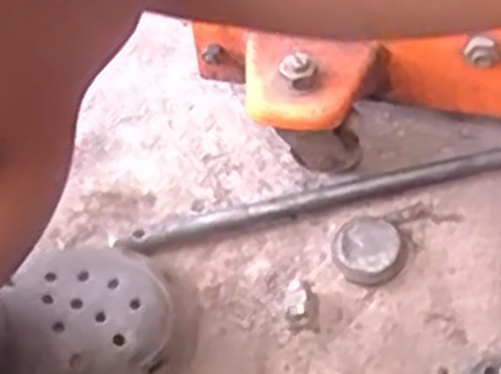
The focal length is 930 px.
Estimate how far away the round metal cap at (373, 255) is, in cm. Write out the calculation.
Endpoints: (331, 250), (407, 250)
Physical size ≈ 5.4 cm
Apparent size = 407 - 331 = 76 px
Depth = focal length × physical size / apparent size = 930 × 5.4 / 76 = 66.1 cm
